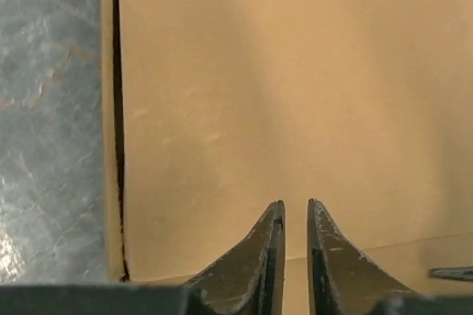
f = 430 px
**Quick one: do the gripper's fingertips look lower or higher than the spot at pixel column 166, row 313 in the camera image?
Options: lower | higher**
higher

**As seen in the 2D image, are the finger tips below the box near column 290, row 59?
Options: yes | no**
yes

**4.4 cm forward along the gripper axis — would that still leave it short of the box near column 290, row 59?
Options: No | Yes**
Yes

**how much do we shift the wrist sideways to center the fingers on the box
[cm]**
0.3 cm left

